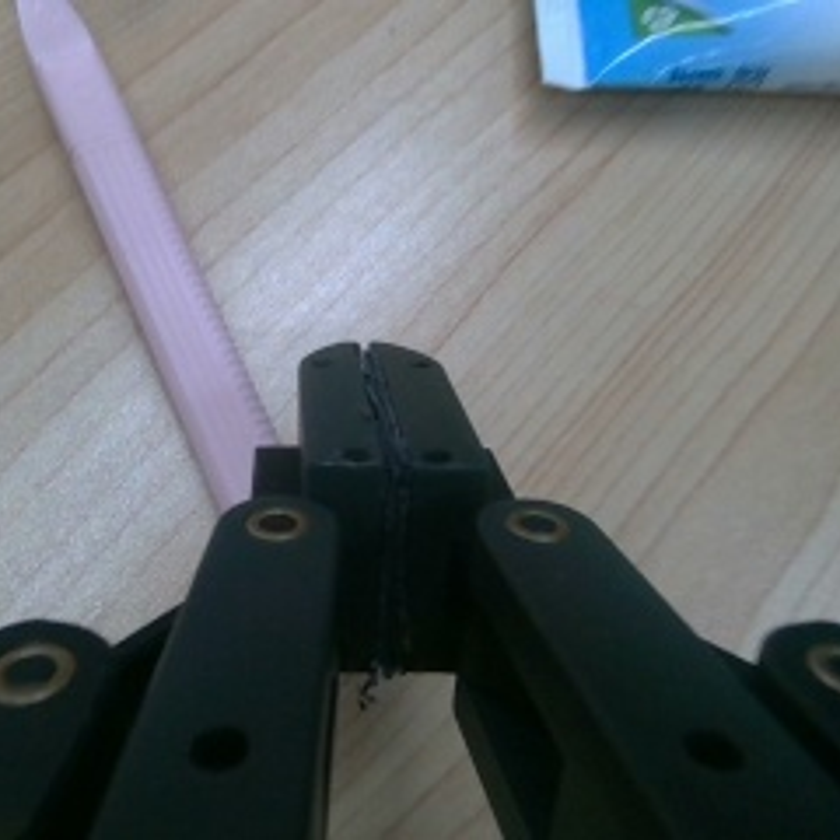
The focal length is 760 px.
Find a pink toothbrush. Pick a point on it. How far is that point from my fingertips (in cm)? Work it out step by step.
Where the fingertips would meet: at (383, 433), depth ~ 11.2 cm
Pink toothbrush: at (138, 264), depth ~ 12.6 cm
Forward = object depth - fingertip depth = 12.6 - 11.2 = 1.4 cm
Right of the fingertips ~ -3.9 cm
Down from the fingertips ~ -2.8 cm
Distance = sqrt(forward**2 + right**2 + down**2) = sqrt(1.4**2 + (-3.9)**2 + (-2.8)**2) = 5.0 cm
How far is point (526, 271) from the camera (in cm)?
13.6
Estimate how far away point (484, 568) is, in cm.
7.4
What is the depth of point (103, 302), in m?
0.126
